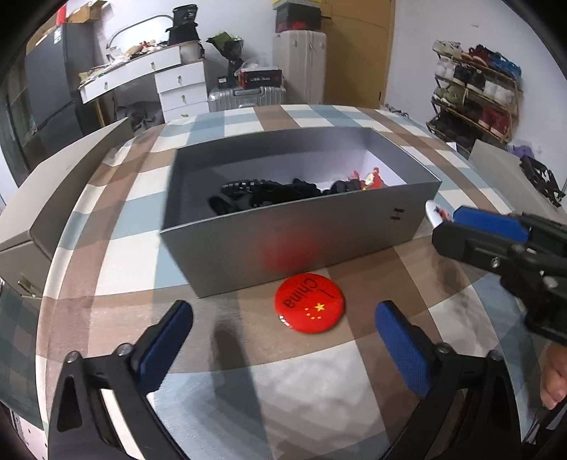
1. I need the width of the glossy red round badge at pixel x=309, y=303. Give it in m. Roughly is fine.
roughly 0.04m
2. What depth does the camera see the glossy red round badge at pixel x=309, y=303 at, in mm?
roughly 128mm
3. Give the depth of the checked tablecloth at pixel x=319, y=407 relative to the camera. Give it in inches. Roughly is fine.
roughly 4in
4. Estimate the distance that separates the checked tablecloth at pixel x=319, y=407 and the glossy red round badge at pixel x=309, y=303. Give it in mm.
roughly 64mm
